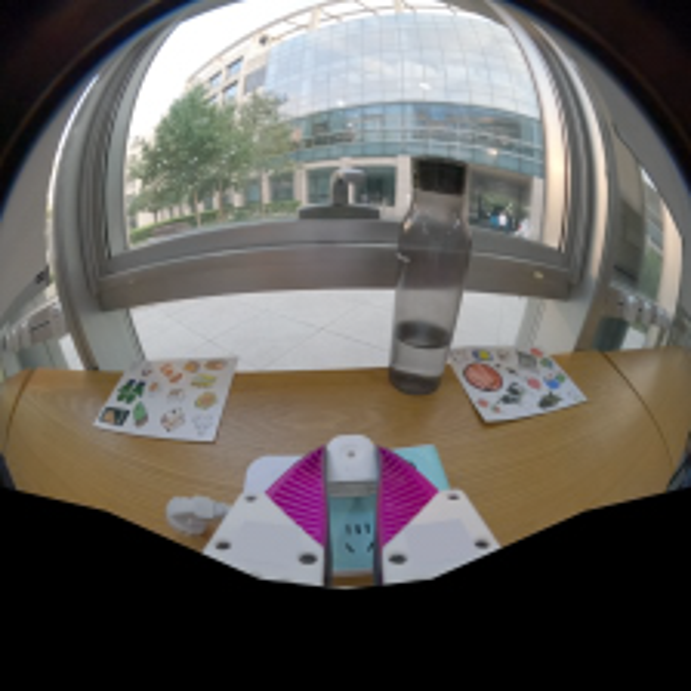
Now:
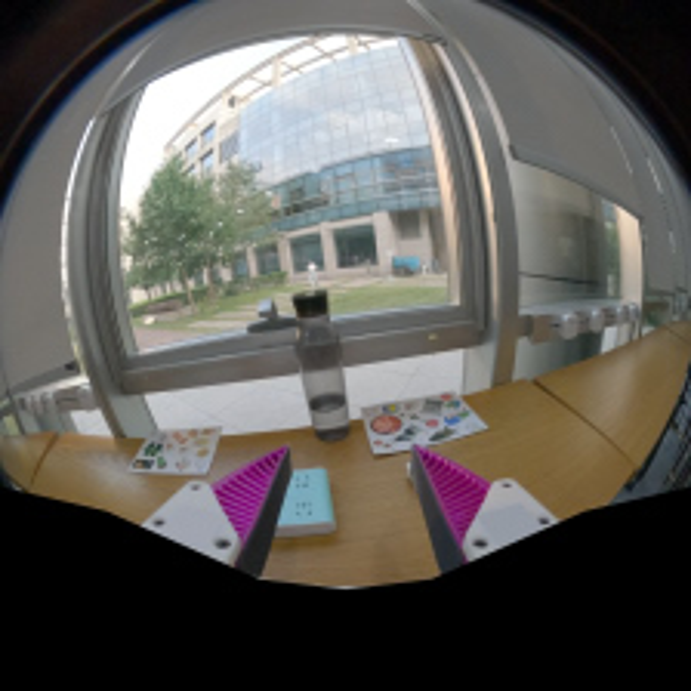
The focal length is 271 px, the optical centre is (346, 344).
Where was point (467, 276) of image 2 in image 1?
[569, 220]
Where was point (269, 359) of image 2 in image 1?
[327, 260]
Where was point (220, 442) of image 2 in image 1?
[234, 384]
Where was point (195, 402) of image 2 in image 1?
[193, 324]
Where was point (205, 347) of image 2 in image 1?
[226, 235]
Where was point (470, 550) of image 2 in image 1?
on the gripper
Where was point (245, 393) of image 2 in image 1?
[247, 317]
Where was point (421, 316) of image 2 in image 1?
[524, 247]
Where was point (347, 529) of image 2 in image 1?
hidden
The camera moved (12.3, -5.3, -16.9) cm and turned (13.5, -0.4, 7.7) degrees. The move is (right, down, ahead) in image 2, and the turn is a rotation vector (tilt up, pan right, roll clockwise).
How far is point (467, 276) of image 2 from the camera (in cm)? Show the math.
Same point in image 1: (569, 220)
Lens distortion: too large to triangulate
Depth ≈ 53.7 cm
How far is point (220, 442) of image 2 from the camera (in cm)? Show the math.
Same point in image 1: (234, 384)
Lens distortion: too large to triangulate
Depth ≈ 46.6 cm
